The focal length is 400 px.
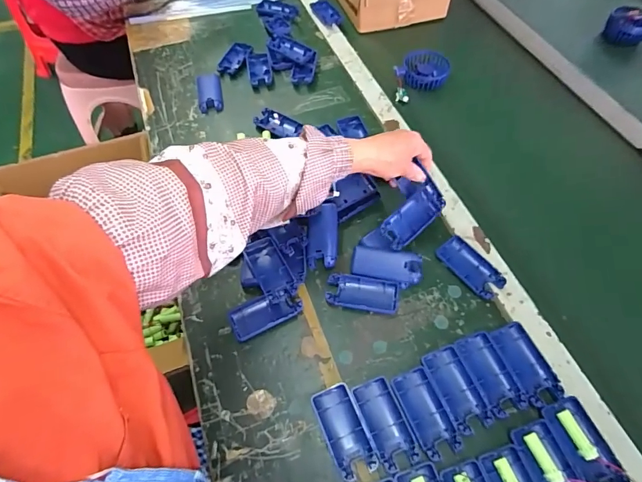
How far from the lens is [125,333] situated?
0.860 feet

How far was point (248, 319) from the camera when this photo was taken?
0.519m

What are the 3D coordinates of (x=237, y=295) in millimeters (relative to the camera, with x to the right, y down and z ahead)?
(-115, 74, 545)

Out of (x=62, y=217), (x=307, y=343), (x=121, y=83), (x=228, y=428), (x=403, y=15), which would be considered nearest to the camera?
(x=62, y=217)

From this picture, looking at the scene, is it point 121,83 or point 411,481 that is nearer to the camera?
point 411,481

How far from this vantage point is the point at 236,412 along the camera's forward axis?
46.7 cm

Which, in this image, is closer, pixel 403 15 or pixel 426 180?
pixel 426 180

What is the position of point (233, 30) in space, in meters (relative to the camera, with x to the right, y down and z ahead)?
(-0.201, -0.481, 0.912)

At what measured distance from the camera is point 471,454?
431 mm

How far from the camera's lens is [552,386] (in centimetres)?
46.0

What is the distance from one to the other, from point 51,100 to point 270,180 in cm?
241.3

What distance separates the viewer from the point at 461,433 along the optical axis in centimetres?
43.6

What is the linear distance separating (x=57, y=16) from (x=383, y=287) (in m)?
1.134

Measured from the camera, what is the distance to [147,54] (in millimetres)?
854

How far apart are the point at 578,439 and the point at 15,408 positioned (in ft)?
1.651

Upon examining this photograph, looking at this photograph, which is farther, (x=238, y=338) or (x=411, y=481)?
(x=238, y=338)

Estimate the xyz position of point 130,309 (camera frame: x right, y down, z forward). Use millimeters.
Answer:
(-127, 45, 266)

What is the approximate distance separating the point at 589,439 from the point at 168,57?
0.952 m

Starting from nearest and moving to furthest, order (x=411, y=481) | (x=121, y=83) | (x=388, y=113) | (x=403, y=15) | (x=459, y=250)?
1. (x=411, y=481)
2. (x=459, y=250)
3. (x=388, y=113)
4. (x=403, y=15)
5. (x=121, y=83)

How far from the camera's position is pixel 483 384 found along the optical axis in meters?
0.466

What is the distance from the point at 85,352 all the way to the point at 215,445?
0.931 ft

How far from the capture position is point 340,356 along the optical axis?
0.497 meters

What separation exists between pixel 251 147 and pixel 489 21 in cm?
78.4
